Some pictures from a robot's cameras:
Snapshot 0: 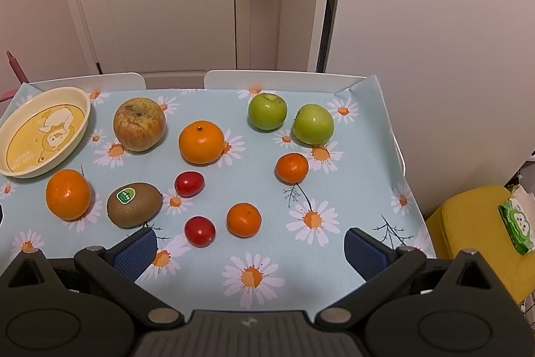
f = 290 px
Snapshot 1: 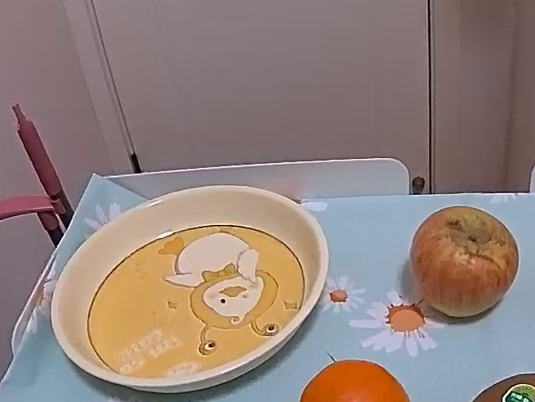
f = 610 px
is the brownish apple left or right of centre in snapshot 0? left
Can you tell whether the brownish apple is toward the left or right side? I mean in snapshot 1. right
